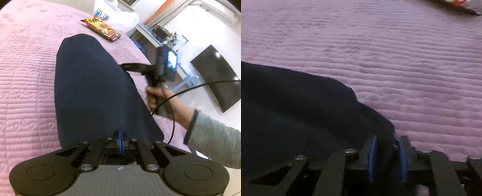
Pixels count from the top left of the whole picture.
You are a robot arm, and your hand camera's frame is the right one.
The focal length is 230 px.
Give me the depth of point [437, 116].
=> 0.215 meters
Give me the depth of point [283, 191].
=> 0.066 meters
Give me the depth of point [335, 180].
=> 0.076 meters
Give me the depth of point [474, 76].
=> 0.256 meters
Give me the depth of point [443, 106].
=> 0.224 meters
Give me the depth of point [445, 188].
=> 0.065 meters
